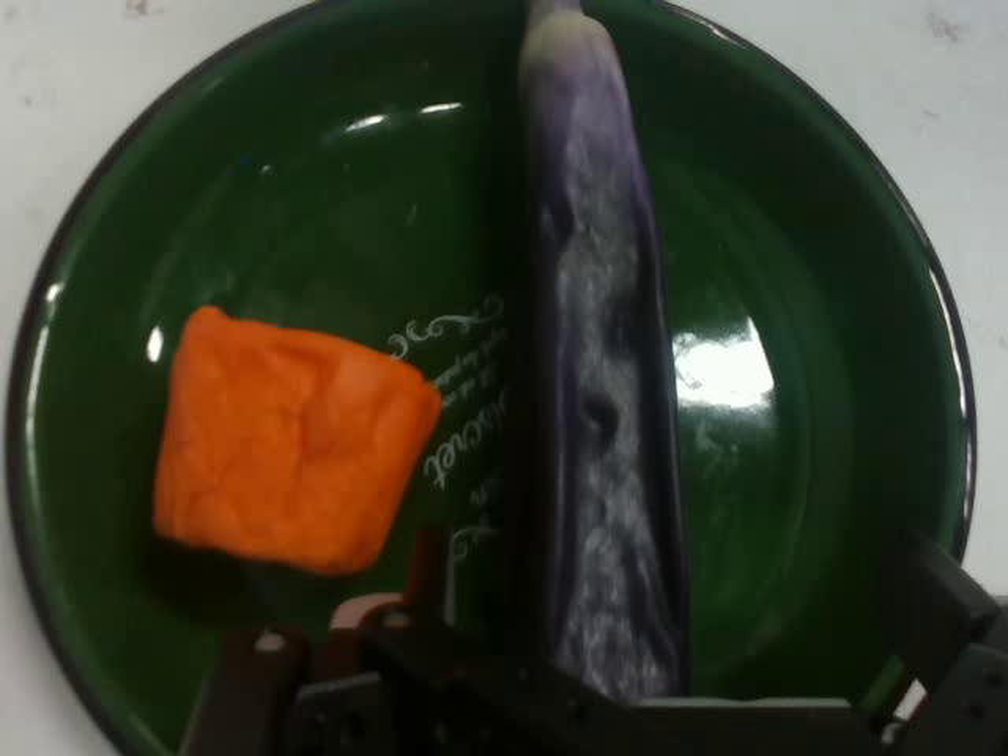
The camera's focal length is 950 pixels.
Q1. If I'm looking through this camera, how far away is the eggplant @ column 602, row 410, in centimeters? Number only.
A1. 20.6

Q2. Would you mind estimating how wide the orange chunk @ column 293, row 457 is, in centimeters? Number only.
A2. 5.2

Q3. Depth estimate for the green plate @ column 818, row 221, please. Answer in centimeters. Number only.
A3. 25.4

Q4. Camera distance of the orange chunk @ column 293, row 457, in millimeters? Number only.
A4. 190

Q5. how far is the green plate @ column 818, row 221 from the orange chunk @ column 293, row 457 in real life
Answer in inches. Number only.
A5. 6.0

